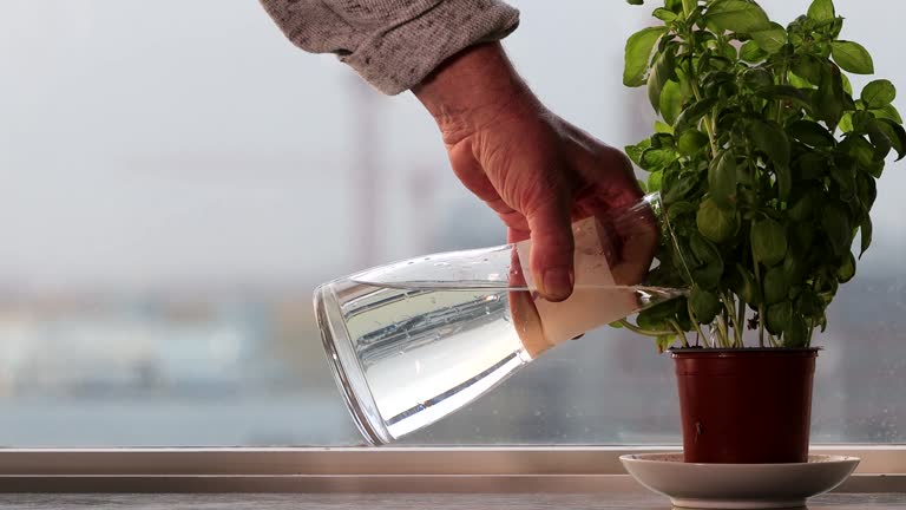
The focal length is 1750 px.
Operator: If you measured straight from the clear glass pitcher at pixel 474,318 to the spot at 829,257 with a ruler, what would you get? Roughly is fine. Say it as you would aloud.
Robot: twenty-seven centimetres
Operator: If you measured straight from the spot at 516,417 to the spot at 458,110 with a ruler, what would you get? Roughly is fine. Say it as you would aloud.
Robot: fifty-eight centimetres
Operator: If you measured straight from the terracotta flower pot at pixel 744,404 to the spot at 582,380 with a ruler, what would you get? Roughly is fine. Say it as you would aloud.
Robot: forty-eight centimetres
Operator: Tell me the distance from the viewpoint to the clear glass pitcher at pixel 474,318. Roughly is fine. Say it as you would aloud.
Robot: one hundred twenty-seven centimetres
Operator: For this image, determine the depth of the terracotta flower pot at pixel 744,404. Roughly is fine. Say it as you would aloud.
Robot: one hundred thirty-two centimetres
Operator: how about the spot at 516,417, is it farther than 400 centimetres from the camera
True or false?
Robot: false
